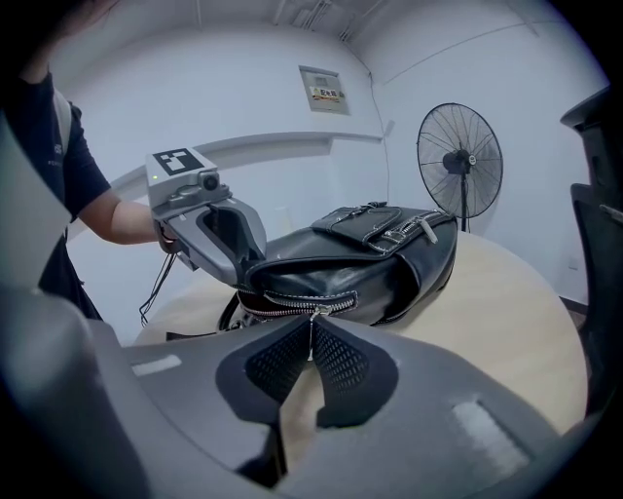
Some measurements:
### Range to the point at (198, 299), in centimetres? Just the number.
33.5

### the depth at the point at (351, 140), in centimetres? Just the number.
118.0

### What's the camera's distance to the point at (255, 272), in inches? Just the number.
4.5

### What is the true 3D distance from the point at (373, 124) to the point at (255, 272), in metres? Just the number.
1.762

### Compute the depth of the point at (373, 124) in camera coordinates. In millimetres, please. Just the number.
1171

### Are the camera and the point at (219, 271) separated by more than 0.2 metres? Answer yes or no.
no

